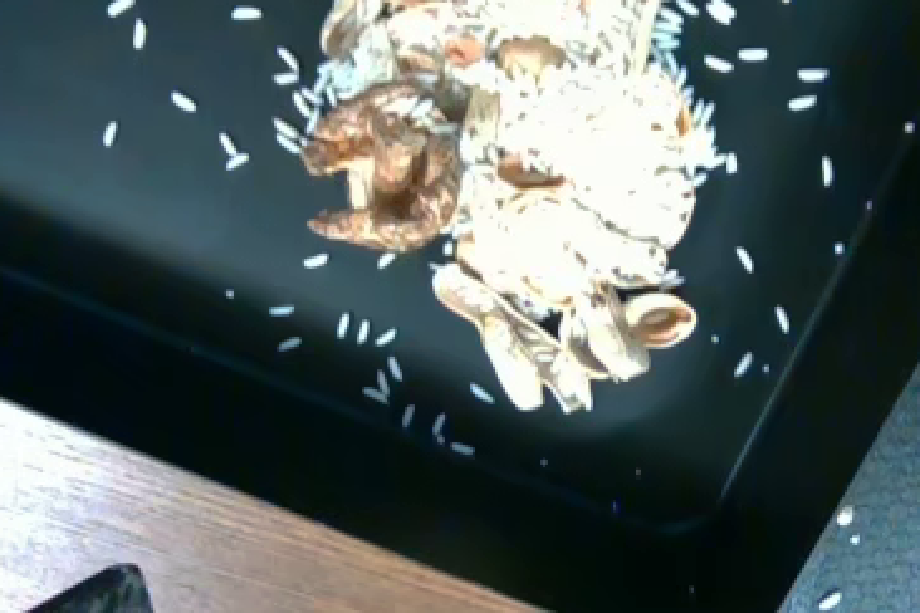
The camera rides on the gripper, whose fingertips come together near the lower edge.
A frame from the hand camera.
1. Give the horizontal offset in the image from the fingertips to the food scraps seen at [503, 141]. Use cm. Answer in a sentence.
The side-to-side move that centers the gripper on the food scraps seen at [503, 141] is 1.1 cm to the left.
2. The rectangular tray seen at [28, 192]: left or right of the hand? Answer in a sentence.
Compared with the jaws, the rectangular tray seen at [28, 192] is off to the left.
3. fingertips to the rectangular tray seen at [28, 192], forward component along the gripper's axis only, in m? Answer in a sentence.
The rectangular tray seen at [28, 192] lies ahead of the gripper tips, along the gripper axis, by 0.130 m.
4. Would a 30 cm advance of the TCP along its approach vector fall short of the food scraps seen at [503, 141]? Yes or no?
No.
